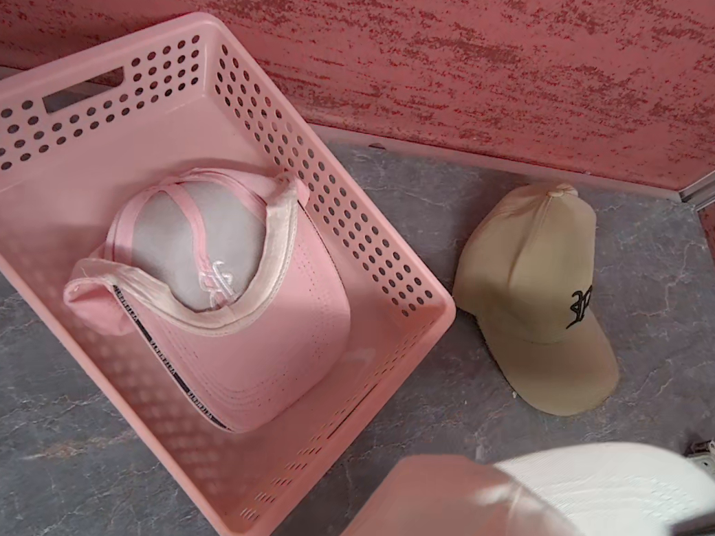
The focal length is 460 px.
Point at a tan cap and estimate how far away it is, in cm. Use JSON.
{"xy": [538, 288], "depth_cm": 47.9}
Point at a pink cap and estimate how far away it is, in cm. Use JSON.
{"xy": [258, 332], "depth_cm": 40.2}
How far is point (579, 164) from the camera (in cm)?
70.1
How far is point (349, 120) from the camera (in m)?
0.550
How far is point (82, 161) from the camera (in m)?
0.401
